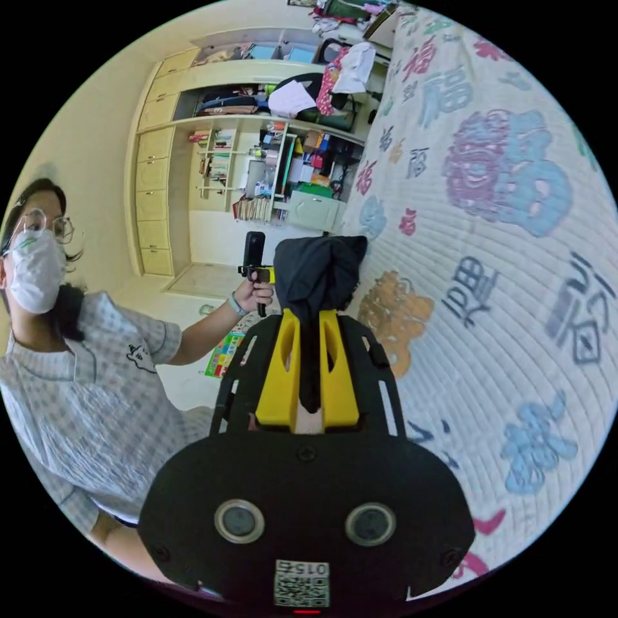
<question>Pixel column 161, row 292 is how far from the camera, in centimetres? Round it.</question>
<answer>198 centimetres.</answer>
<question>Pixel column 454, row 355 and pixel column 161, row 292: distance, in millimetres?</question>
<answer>2894 millimetres.</answer>
